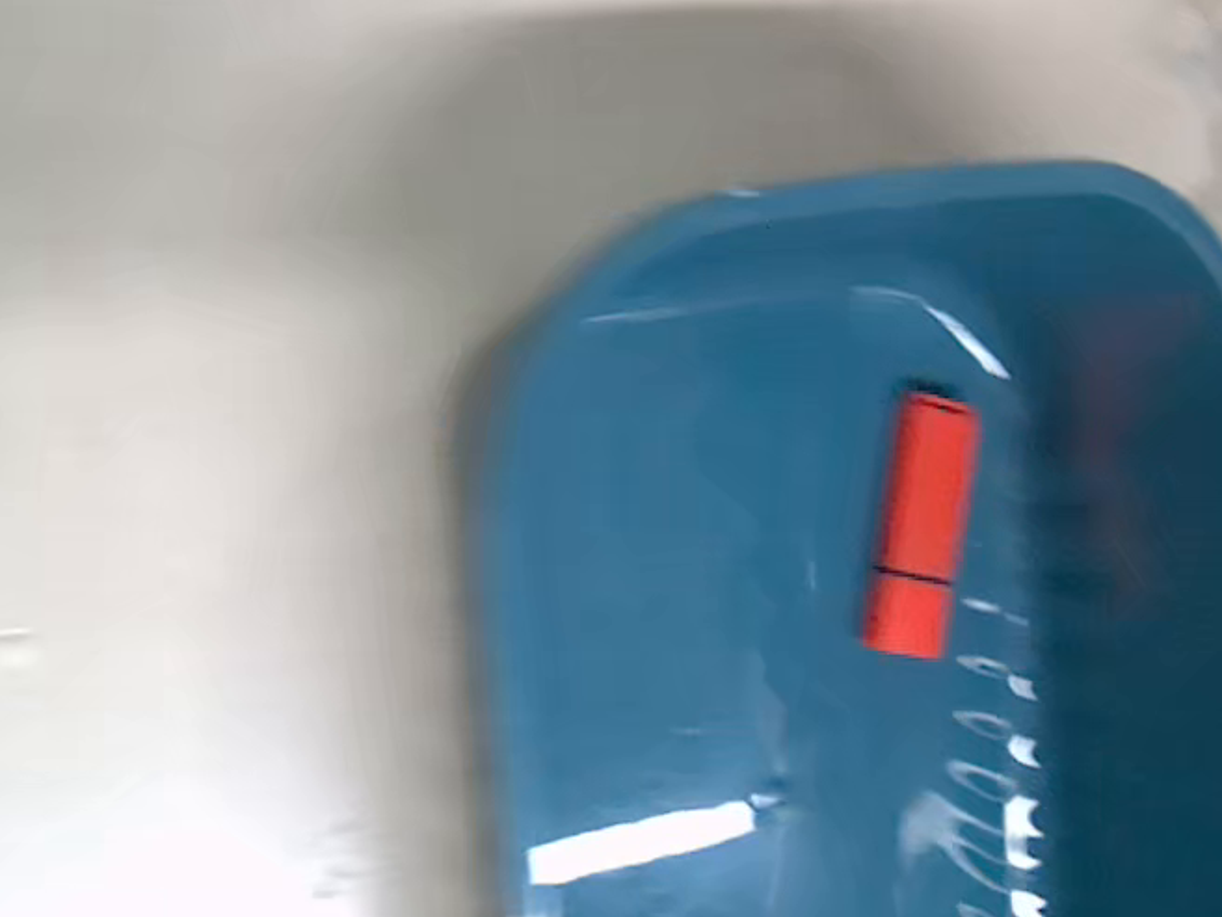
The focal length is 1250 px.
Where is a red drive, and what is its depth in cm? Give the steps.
Pixel: (934, 438)
Opposite edges: (900, 655), (943, 397)
Span in pixels = sqrt((943 - 900)^2 + (655 - 397)^2) = 262 px
True span: about 5.5 cm
Depth = focal length * true span / span in pixels = 1250 * 5.5 / 262 = 26.2 cm
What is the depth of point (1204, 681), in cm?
25.3
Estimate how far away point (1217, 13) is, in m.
0.307
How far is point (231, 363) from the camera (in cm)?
23.5
